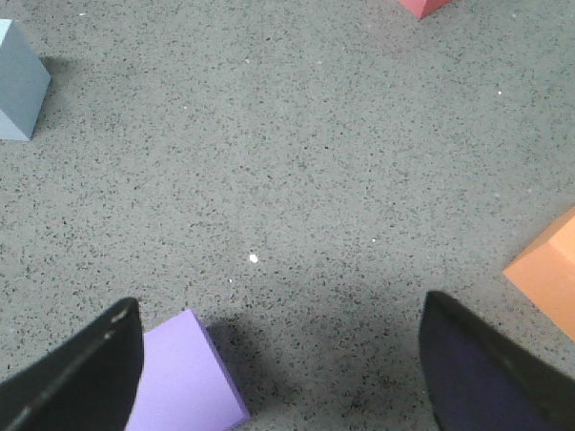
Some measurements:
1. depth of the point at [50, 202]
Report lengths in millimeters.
330 mm, roughly.
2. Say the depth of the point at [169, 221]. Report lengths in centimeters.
Somewhere near 32.7 cm.
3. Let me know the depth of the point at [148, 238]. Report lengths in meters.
I'd say 0.321 m.
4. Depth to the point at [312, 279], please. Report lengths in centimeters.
About 31.4 cm.
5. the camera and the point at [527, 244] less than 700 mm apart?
Yes
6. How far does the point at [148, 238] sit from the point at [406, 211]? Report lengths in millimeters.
Straight line: 181 mm.
